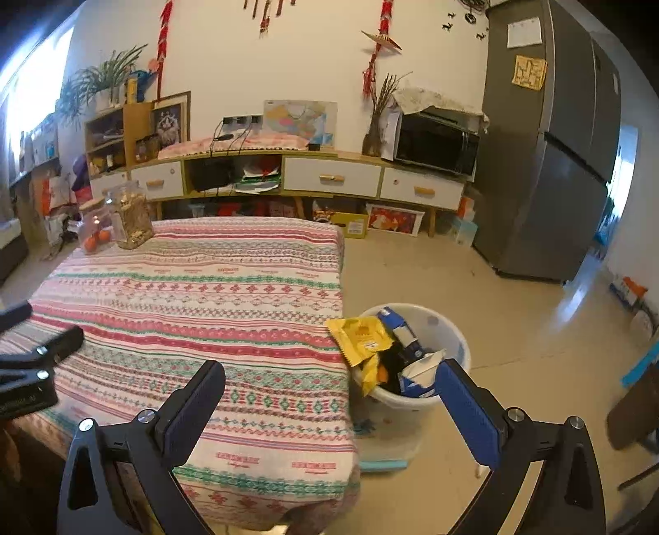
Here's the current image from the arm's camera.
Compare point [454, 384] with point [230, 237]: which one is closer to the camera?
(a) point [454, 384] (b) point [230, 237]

(a) point [454, 384]

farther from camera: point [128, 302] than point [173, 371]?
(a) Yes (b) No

(a) Yes

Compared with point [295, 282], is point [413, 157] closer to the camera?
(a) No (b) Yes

(a) No

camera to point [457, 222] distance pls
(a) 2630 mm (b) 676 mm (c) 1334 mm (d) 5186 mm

(c) 1334 mm

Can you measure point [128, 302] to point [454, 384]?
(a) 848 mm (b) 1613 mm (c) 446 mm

(c) 446 mm

